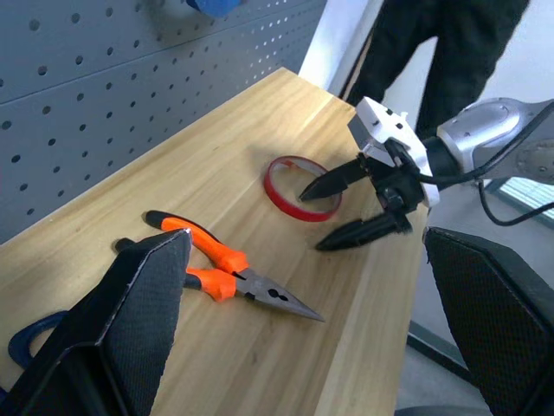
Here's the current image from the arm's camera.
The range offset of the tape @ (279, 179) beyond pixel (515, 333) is 29.2 centimeters.
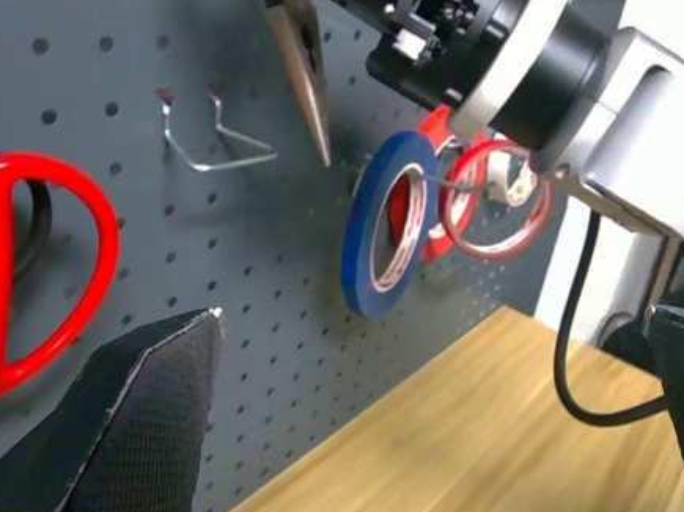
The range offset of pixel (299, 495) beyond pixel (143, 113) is 17.3 centimeters.
